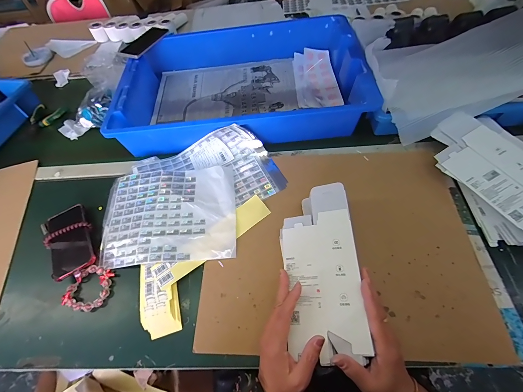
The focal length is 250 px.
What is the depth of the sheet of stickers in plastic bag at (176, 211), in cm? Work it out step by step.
Edges: (103, 222), (235, 210)
True span parallel to the image plane ≈ 29.0 cm
Apparent span = √((235 − 103)² + (222 − 210)²) = 133 px
Distance = focal length × true span ÷ apparent span = 250 × 29.0 ÷ 133 = 54.5 cm
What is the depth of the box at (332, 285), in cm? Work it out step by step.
Edges: (329, 183), (363, 366)
True span parallel to the image plane ≈ 30.8 cm
Apparent span = √((363 − 329)² + (366 − 183)²) = 186 px
Distance = focal length × true span ÷ apparent span = 250 × 30.8 ÷ 186 = 41.4 cm
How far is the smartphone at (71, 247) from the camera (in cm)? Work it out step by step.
Edges: (61, 212), (76, 271)
True span parallel to the image plane ≈ 13.0 cm
Apparent span = √((76 − 61)² + (271 − 212)²) = 61 px
Distance = focal length × true span ÷ apparent span = 250 × 13.0 ÷ 61 = 53.3 cm
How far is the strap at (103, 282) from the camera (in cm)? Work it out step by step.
Edges: (99, 266), (75, 310)
True span parallel to the image plane ≈ 9.8 cm
Apparent span = √((99 − 75)² + (310 − 266)²) = 50 px
Distance = focal length × true span ÷ apparent span = 250 × 9.8 ÷ 50 = 49.0 cm
